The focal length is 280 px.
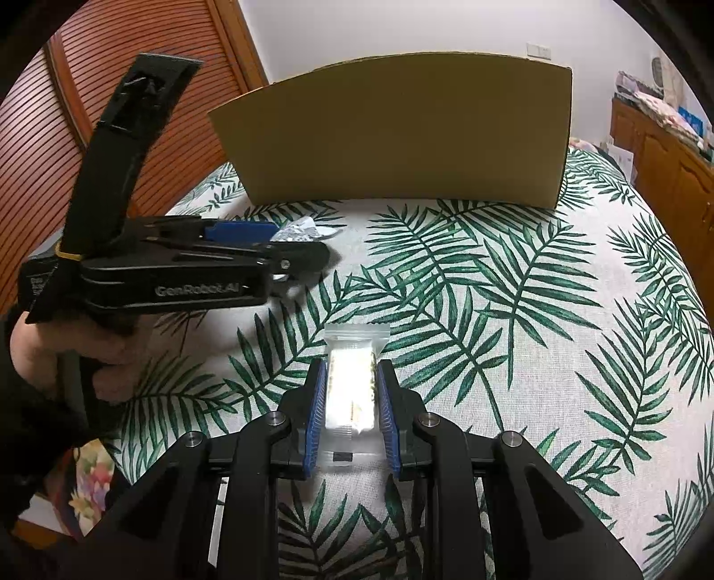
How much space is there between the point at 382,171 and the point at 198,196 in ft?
1.078

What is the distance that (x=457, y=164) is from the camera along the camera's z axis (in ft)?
0.597

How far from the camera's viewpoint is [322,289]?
0.579 feet

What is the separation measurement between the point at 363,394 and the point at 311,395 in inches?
1.13

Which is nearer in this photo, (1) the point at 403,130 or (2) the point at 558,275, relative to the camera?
(2) the point at 558,275

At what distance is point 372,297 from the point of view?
163 mm

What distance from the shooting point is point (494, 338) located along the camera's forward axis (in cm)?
12.7

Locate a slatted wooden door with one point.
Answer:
(89,112)

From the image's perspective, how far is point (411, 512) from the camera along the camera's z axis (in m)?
0.084

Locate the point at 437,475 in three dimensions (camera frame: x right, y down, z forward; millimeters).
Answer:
(22, 45, 56)

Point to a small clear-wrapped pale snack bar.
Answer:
(351, 384)

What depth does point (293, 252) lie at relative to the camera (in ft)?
0.488

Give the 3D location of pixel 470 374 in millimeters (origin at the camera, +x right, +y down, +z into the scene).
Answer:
(58, 38, 119)

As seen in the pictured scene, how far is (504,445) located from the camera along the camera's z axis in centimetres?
6.2

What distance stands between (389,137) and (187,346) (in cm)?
21.5

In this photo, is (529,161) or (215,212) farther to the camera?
(215,212)

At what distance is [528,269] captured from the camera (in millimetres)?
147

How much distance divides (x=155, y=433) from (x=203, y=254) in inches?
4.97

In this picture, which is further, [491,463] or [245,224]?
[245,224]

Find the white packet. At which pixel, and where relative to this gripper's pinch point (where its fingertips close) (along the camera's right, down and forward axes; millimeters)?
(304, 230), offset (-35, -85, 67)
